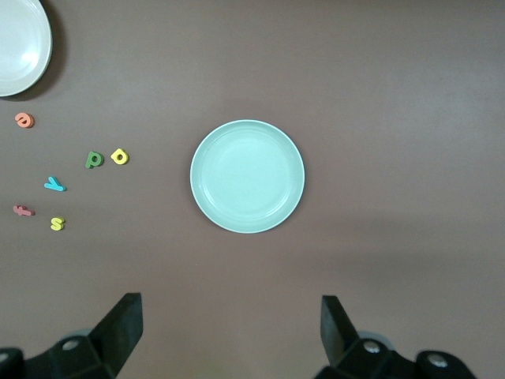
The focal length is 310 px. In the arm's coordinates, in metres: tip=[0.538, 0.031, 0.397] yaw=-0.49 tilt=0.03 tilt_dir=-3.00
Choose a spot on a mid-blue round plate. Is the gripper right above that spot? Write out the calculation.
Mid-blue round plate: at (248, 173)
Going straight down, the gripper lands at: (251, 194)
Offset right in the picture ≈ -0.005 m
Offset up in the picture ≈ 0.039 m
Picture right, in the arm's axes = (cos(yaw), sin(yaw)) = (cos(-0.49), sin(-0.49)) = (0.882, -0.471)
Picture up, in the arm's axes = (-sin(yaw), cos(yaw)) = (0.471, 0.882)
Move = offset right · picture right + offset up · picture up = -0.005 · (0.882, -0.471) + 0.039 · (0.471, 0.882) = (0.014, 0.037) m
Goal = tip + move = (0.538, 0.031) + (0.014, 0.037) = (0.552, 0.068) m
Distance to move = √(0.014² + 0.037²) = 0.040 m
Lined up (within 0.02 m)? 0.040 ≥ 0.02, so no
